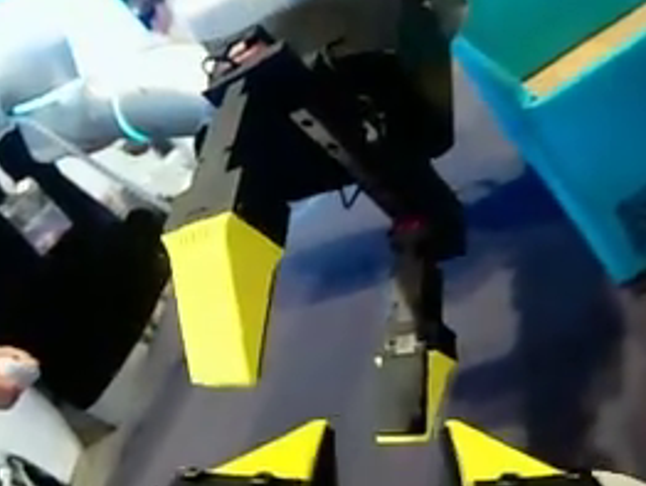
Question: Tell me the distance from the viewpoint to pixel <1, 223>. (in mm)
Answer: 791mm from the camera.

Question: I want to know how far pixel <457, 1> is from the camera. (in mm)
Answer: Around 236mm.

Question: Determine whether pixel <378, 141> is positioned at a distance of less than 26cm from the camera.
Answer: yes

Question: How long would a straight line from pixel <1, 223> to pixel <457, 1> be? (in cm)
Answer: Best guess: 85.0cm.

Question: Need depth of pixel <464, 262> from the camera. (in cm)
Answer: I'd say 42.4cm.

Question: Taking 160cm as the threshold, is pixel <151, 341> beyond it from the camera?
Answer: no

